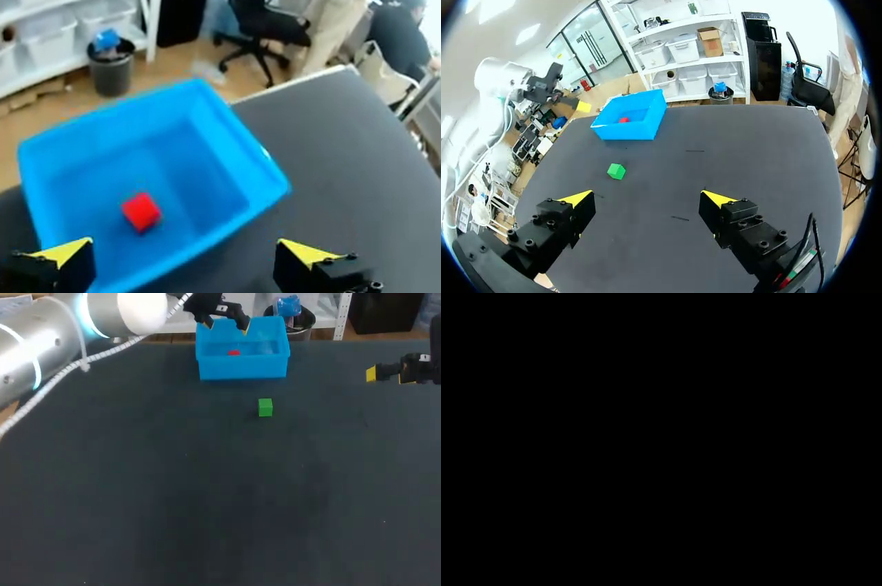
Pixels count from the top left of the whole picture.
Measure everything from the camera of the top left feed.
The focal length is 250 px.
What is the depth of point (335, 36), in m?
1.202
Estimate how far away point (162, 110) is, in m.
0.296
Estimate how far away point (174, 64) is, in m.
1.540
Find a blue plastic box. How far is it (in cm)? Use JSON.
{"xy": [76, 173], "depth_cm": 27.4}
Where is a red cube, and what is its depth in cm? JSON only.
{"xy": [142, 212], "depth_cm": 23.7}
